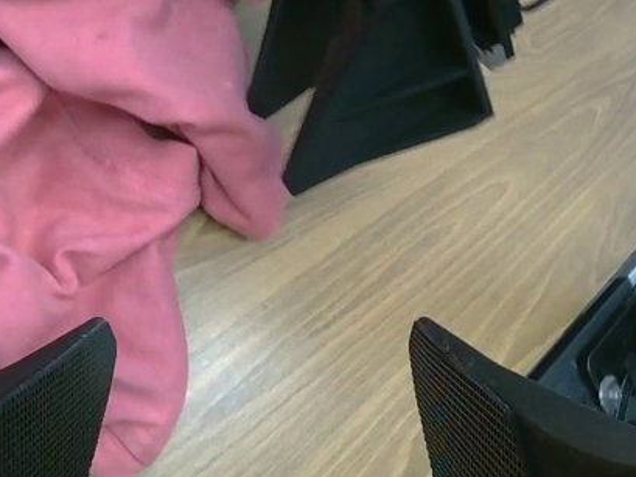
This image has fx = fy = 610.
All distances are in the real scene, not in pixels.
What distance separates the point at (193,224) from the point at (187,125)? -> 67mm
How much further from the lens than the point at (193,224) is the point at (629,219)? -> 239mm
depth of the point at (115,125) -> 243mm
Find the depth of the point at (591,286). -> 469mm
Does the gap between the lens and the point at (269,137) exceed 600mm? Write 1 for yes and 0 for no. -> 0
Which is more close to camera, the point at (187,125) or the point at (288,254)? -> The point at (187,125)
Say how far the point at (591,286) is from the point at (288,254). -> 274mm
